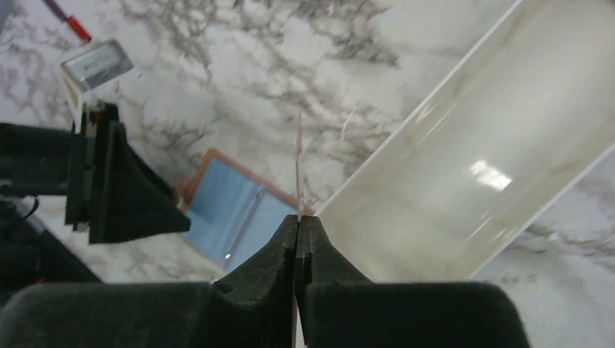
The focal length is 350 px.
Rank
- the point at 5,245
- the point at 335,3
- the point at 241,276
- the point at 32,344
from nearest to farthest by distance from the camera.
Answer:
the point at 32,344 → the point at 241,276 → the point at 335,3 → the point at 5,245

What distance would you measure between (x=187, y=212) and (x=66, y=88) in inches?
6.67

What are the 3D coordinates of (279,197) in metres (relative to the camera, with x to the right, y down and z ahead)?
(-0.028, 0.024, 0.345)

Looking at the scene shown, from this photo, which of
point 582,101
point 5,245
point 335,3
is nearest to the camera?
point 582,101

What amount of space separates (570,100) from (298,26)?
0.811ft

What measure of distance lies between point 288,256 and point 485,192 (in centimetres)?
23.7

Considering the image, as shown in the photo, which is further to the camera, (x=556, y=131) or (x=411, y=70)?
(x=411, y=70)

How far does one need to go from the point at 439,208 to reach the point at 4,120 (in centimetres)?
60.1

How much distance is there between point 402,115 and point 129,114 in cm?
32.1

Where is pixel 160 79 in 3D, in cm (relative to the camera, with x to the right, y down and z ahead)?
(-17.0, -11.0, 40.6)

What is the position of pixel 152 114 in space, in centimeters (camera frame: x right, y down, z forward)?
(-18.2, -6.9, 40.9)

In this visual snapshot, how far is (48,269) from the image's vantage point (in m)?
0.45

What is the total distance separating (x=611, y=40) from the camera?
0.822 ft

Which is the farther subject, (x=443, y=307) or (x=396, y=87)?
(x=396, y=87)

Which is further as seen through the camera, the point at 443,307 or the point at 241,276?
the point at 241,276

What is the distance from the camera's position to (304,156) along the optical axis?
0.34m

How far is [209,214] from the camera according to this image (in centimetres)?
37.4

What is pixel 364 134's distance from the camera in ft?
1.04

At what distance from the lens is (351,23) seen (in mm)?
327

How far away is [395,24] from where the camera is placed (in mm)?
312

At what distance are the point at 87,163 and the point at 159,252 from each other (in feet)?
0.52

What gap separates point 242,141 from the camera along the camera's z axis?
36.3cm

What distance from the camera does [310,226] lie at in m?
0.13
